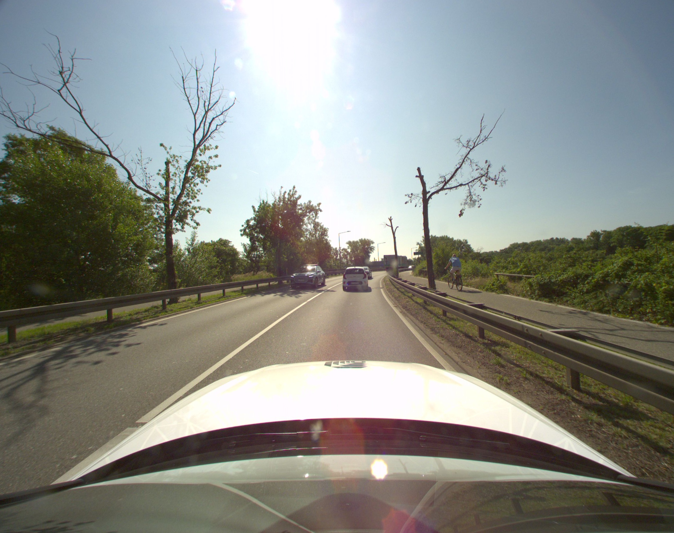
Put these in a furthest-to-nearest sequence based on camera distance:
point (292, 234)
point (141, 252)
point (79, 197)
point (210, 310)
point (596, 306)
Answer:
point (292, 234), point (141, 252), point (79, 197), point (210, 310), point (596, 306)

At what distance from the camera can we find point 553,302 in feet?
24.8

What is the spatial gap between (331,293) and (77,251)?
1236 centimetres

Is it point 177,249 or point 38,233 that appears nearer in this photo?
point 38,233

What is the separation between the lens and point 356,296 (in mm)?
12545

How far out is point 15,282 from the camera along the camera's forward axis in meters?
9.99

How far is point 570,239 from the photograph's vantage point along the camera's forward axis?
9938mm

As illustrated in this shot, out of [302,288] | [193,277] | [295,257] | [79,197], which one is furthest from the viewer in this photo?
[295,257]

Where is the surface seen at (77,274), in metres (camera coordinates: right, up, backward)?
(-11.63, -0.42, -11.11)

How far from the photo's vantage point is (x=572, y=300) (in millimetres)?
7081

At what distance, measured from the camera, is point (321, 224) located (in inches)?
1620

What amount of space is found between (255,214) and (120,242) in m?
9.29

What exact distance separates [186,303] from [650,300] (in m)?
13.8

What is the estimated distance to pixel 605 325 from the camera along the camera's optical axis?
16.5ft

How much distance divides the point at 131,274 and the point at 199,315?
343 inches

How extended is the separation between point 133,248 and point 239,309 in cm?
911

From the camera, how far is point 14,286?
31.8 ft

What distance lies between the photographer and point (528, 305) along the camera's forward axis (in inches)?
295

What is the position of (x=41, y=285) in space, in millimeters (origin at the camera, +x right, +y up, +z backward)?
(-12554, -843, -10540)

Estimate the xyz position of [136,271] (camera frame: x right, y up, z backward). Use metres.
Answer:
(-12.54, -0.38, -15.42)

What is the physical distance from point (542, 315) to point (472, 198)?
17.1 ft

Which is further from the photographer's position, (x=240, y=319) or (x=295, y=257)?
(x=295, y=257)

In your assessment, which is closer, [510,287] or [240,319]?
[240,319]
